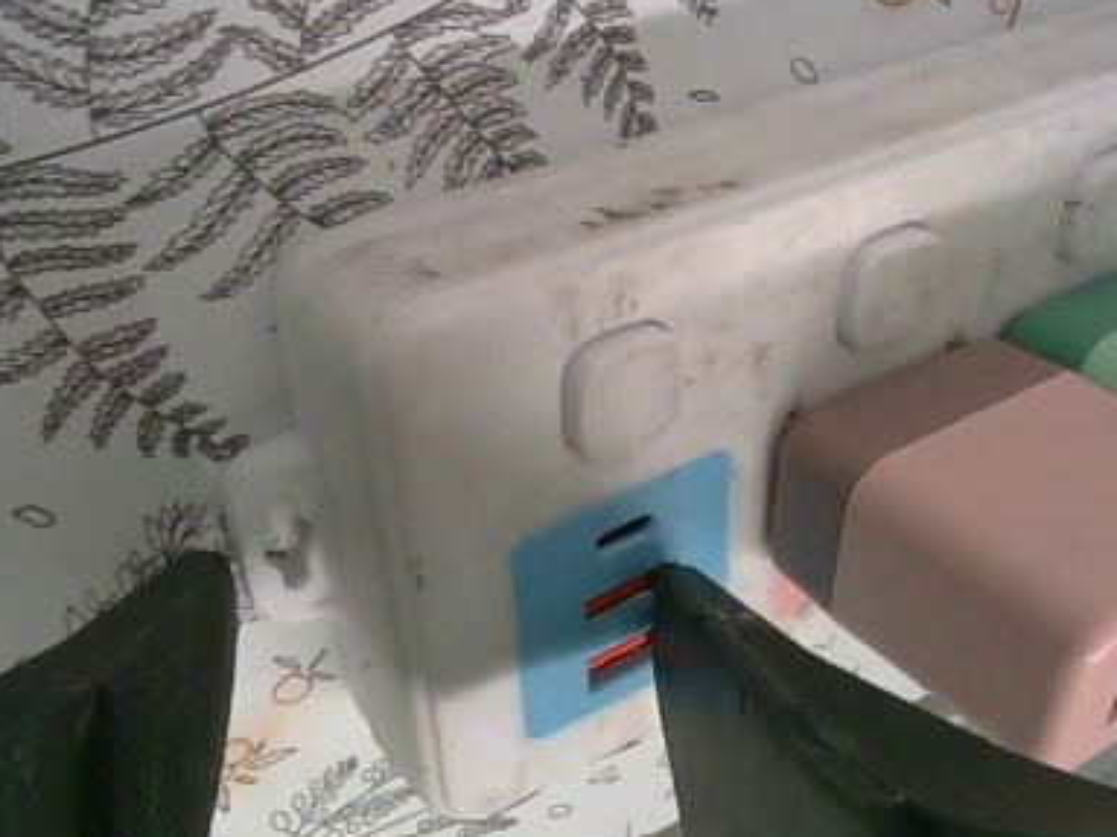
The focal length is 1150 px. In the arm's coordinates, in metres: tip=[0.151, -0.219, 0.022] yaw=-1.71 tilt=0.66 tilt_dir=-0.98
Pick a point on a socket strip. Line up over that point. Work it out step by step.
Socket strip: pixel (794, 246)
Spot straight below the gripper: (438, 580)
Gap right in the image ≈ 0.039 m
Gap up in the image ≈ 0.043 m
Image right, in the arm's axes = (cos(yaw), sin(yaw)) = (cos(-1.71), sin(-1.71)) = (-0.139, -0.990)
Image up, in the arm's axes = (-sin(yaw), cos(yaw)) = (0.990, -0.139)
Move = gap right × image right + gap up × image up = 0.039 × (-0.139, -0.990) + 0.043 × (0.990, -0.139) = (0.037, -0.045) m
Target = tip + move = (0.151, -0.219) + (0.037, -0.045) = (0.188, -0.264) m
Length of the move = √(0.037² + (-0.045)²) = 0.058 m
Lined up before moving (within 0.02 m)? 0.058 ≥ 0.02, so no
